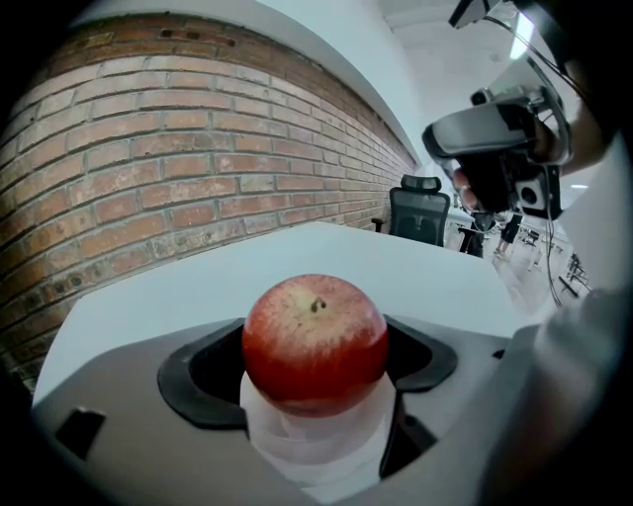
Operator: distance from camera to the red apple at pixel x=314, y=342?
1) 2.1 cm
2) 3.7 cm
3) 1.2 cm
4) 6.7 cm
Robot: 4
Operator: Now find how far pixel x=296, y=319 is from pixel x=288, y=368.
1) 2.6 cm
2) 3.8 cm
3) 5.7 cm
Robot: 1
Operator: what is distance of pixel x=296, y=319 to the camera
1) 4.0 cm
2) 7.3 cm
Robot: 2
